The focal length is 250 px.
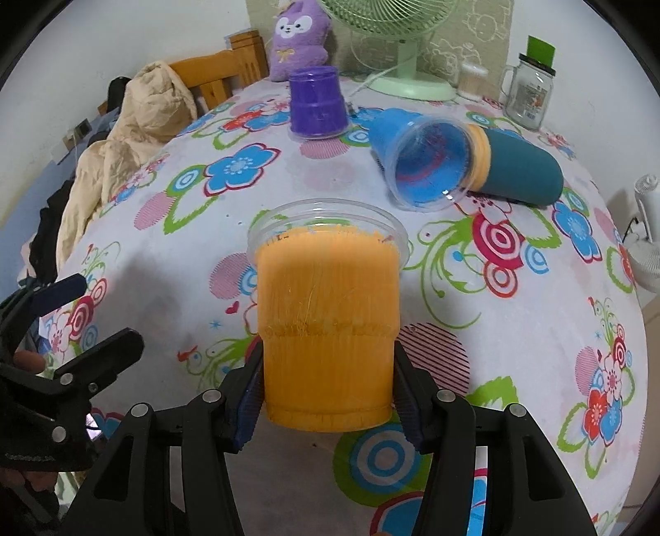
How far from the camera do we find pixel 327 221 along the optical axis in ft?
0.300

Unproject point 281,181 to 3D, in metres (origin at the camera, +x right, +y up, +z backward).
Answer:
(-0.042, 0.093, -0.219)

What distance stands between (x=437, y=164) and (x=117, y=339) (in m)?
0.257

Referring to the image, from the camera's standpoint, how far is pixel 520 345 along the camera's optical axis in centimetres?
12.4

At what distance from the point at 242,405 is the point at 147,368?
4.67 inches

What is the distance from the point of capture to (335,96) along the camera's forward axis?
0.214m

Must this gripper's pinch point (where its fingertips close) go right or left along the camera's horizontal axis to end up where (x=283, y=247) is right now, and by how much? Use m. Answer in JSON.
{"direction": "left", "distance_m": 0.017}

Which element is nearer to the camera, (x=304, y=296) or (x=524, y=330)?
(x=304, y=296)

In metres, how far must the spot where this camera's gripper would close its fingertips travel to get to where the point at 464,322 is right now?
0.083

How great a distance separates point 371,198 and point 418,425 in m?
0.172

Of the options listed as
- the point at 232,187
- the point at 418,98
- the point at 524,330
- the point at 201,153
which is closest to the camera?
the point at 524,330

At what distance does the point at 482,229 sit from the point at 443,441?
0.562 ft

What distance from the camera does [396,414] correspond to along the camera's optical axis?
0.116 metres

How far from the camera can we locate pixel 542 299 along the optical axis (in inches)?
5.39

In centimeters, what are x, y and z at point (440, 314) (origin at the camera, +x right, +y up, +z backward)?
(6.8, -1.9, -14.2)

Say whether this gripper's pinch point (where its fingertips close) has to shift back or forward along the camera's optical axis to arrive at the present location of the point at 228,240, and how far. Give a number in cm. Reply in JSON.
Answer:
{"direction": "forward", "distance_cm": 5.7}

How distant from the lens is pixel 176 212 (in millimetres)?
216

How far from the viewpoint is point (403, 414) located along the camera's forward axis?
0.081 meters

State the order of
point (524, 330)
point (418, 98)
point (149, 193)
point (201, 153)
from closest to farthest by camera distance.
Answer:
point (524, 330), point (149, 193), point (201, 153), point (418, 98)

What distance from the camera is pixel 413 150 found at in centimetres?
20.2

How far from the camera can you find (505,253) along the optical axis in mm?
159

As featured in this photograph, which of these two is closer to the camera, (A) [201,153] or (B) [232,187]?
(B) [232,187]

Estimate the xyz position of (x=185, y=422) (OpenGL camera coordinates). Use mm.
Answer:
(-43, -43, -60)

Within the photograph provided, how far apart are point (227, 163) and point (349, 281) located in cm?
24.5

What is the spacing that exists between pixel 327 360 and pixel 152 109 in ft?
2.492

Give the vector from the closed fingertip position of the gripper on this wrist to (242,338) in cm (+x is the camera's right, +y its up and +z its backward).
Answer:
(-5.3, 0.3, -1.6)

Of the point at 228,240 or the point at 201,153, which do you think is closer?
the point at 228,240
